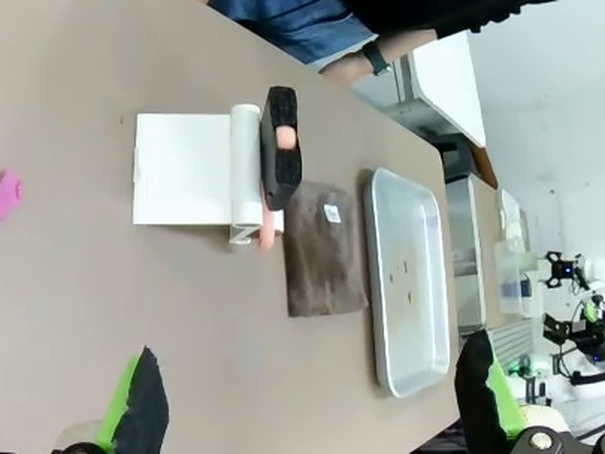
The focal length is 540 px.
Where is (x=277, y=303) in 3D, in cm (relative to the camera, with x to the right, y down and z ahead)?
(-2.8, 8.8, 61.3)

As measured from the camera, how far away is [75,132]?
1.352 ft

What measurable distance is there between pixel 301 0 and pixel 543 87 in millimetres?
3351

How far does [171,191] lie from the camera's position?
0.461 meters

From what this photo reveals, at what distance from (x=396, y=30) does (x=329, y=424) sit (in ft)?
2.072

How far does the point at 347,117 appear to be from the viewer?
0.835m

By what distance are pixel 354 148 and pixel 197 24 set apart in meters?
0.354

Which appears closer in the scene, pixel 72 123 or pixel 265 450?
pixel 72 123

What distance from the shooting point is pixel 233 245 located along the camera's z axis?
1.848 ft

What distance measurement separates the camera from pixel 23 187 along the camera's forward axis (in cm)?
36.7

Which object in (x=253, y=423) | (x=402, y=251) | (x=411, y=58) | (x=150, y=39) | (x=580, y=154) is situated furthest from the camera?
(x=580, y=154)

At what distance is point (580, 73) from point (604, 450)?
3815mm

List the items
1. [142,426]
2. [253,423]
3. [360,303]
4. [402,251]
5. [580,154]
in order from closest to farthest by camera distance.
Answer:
1. [142,426]
2. [253,423]
3. [360,303]
4. [402,251]
5. [580,154]

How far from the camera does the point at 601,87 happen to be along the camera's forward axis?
3352 mm

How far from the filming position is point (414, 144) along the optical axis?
3.518 feet

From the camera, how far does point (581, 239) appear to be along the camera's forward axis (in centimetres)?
340.3

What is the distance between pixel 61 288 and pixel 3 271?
5.1 cm

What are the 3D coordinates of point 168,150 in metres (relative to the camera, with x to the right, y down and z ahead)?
(-0.119, -0.068, 0.468)

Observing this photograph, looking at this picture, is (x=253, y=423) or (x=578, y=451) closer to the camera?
(x=578, y=451)

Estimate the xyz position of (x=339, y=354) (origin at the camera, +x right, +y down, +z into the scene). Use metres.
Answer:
(0.051, 0.172, 0.716)

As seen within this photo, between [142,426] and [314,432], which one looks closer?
[142,426]

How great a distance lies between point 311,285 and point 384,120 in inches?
17.03

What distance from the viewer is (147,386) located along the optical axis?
119mm
